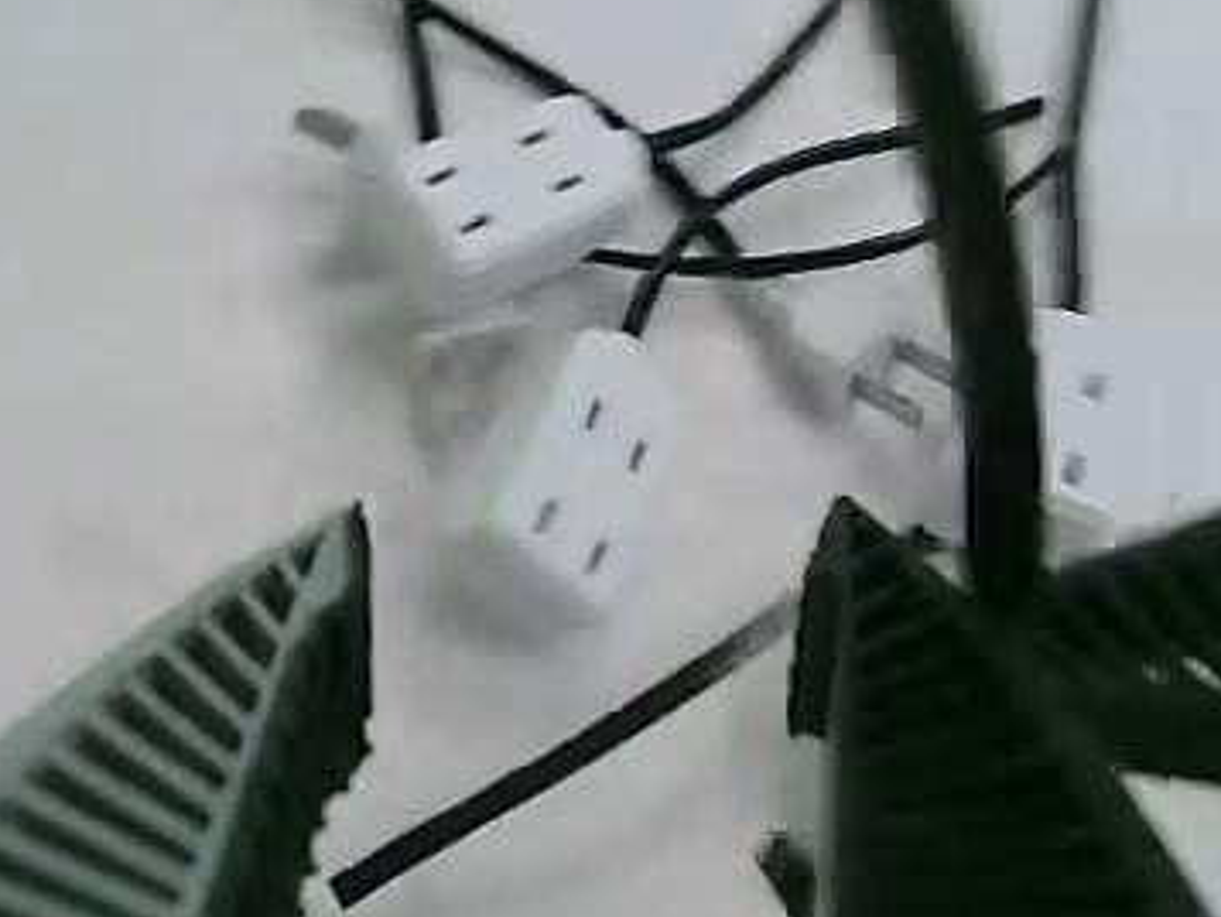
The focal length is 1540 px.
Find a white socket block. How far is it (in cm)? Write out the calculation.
Pixel: (494, 207)
Edge pixels: (384, 247), (645, 164)
Size in pixels = √((645 - 384)² + (247 - 164)²) = 274 px
True size ≈ 5.4 cm
Depth = focal length · true size / size in pixels = 1540 · 5.4 / 274 = 30.4 cm
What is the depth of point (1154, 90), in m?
0.351
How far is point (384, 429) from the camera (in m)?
0.300
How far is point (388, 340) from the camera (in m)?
0.313
